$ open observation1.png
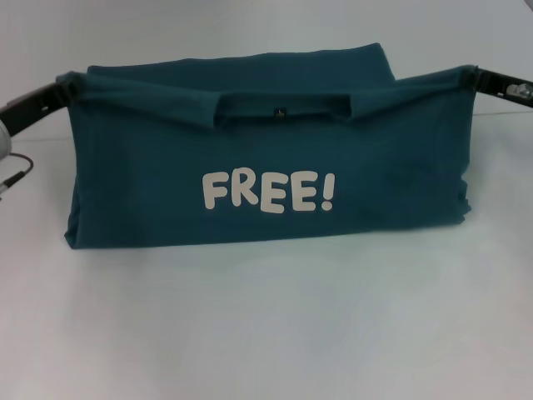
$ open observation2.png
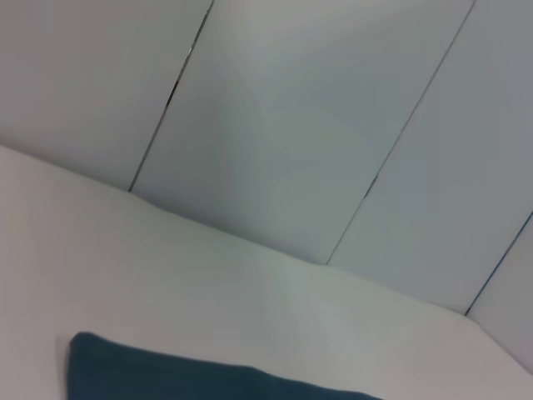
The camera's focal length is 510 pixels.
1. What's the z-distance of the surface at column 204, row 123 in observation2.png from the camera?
0.827 m
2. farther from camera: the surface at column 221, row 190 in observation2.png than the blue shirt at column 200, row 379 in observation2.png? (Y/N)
Y
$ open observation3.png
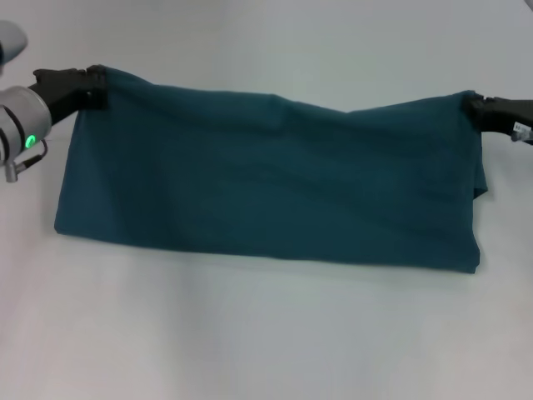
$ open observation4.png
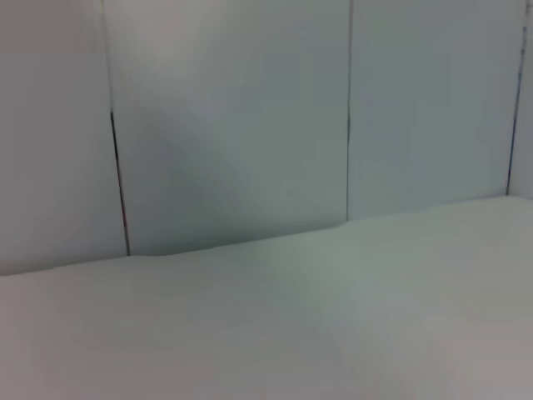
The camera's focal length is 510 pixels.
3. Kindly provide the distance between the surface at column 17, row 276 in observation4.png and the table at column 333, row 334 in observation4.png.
0.467 m
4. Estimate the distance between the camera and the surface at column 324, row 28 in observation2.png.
0.818 m
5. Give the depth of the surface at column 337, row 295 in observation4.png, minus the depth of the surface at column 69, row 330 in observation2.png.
0.214 m
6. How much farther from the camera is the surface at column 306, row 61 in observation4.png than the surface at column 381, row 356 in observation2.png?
0.139 m
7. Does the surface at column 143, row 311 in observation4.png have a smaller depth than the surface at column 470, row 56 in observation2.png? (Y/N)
Y
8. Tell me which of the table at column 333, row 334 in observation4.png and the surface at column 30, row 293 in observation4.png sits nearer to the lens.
the table at column 333, row 334 in observation4.png
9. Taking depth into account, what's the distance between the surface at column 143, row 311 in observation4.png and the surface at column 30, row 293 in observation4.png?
0.173 m
